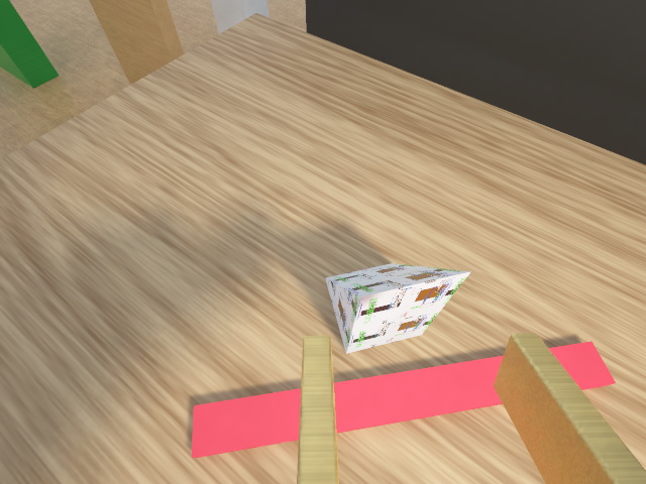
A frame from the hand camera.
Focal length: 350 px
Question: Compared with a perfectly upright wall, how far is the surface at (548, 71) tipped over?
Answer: roughly 0 deg

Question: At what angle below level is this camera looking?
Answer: roughly 57 deg

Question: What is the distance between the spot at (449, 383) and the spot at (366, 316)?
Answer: roughly 4 inches

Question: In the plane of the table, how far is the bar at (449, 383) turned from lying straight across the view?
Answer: roughly 9 deg

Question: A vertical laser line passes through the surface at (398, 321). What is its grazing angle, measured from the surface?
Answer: roughly 0 deg

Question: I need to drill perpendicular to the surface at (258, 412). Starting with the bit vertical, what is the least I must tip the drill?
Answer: roughly 0 deg

